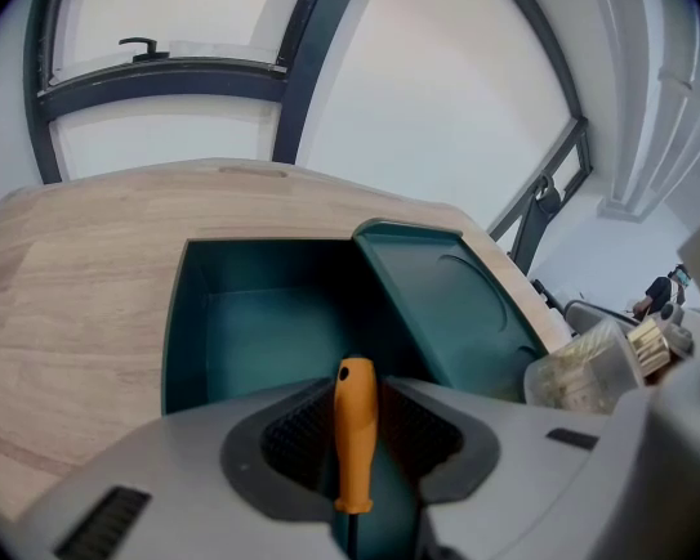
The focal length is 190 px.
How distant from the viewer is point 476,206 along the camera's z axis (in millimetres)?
1120

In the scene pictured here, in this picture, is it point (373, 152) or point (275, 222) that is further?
point (373, 152)

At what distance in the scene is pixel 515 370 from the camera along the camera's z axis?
0.10 metres

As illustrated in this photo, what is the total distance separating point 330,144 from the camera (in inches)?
23.97

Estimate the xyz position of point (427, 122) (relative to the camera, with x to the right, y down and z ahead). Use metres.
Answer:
(0.301, -0.622, 0.618)

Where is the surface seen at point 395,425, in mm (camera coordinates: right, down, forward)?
(24, 76, 86)

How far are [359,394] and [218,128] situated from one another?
0.72 meters

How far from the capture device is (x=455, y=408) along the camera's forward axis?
2.34 inches

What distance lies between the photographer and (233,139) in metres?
0.47

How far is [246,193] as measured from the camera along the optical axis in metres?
0.24

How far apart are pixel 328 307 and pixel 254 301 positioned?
0.06 m

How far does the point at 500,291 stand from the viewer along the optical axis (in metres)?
0.15

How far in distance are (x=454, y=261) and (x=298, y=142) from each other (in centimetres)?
57.4

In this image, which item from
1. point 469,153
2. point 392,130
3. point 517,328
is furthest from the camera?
point 469,153

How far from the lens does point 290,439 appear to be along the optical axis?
0.205 feet

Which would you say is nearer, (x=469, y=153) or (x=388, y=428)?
(x=388, y=428)

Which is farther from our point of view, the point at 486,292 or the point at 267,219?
the point at 267,219

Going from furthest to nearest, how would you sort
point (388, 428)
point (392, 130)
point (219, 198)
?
point (392, 130) > point (219, 198) > point (388, 428)

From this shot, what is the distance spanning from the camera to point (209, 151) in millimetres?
465

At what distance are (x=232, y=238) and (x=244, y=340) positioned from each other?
0.222ft

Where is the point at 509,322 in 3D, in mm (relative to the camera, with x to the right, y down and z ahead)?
(131, 34, 131)

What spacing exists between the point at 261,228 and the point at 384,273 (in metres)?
0.16

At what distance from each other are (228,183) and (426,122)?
771 mm
